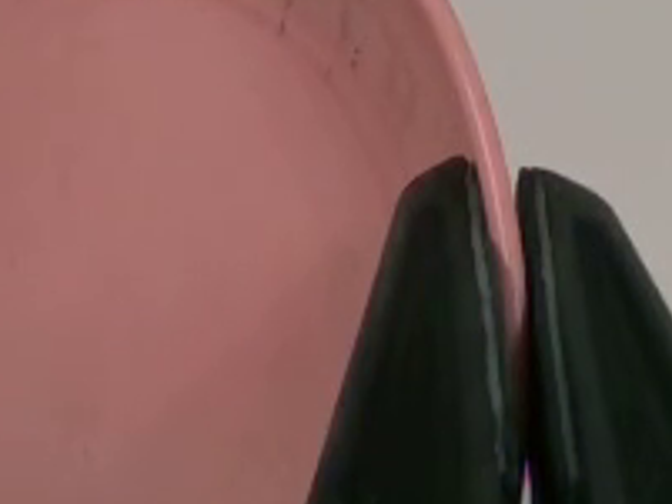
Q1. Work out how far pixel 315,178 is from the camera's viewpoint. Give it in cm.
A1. 15.6 cm

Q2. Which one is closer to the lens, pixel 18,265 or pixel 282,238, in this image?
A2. pixel 282,238

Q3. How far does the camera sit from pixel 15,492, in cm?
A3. 18.6 cm

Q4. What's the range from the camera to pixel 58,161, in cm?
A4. 18.7 cm

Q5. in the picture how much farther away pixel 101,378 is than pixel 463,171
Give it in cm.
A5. 5.6 cm

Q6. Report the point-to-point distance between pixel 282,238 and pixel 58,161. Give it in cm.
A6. 4.9 cm

